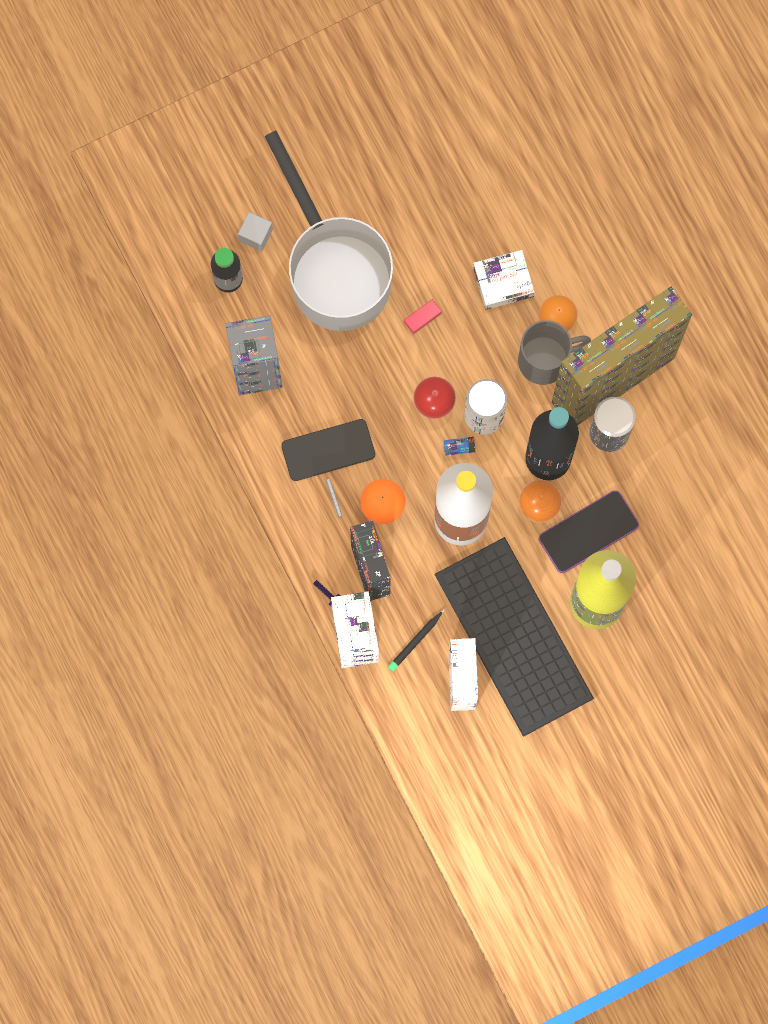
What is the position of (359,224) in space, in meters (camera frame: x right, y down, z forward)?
(-0.040, -0.472, 4.748)

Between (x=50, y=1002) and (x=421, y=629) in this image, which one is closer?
(x=421, y=629)

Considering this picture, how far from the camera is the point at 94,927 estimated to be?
17.762 ft

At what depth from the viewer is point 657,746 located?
4.666 metres

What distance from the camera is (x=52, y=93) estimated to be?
18.798 feet

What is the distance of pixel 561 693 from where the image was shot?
4666 millimetres

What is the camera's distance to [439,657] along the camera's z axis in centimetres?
469.4

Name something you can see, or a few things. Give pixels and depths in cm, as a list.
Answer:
- can [612,424]: 464.4 cm

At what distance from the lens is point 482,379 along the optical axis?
183.56 inches

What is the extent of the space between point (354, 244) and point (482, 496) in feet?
1.901

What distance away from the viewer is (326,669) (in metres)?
5.508

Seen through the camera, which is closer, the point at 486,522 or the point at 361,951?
the point at 486,522

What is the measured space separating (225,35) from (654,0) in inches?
45.12

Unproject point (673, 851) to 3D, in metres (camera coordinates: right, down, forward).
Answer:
(0.464, 0.544, 4.634)

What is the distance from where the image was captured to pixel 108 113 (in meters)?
5.722

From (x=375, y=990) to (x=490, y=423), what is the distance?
1.267 m

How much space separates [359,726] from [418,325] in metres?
1.006
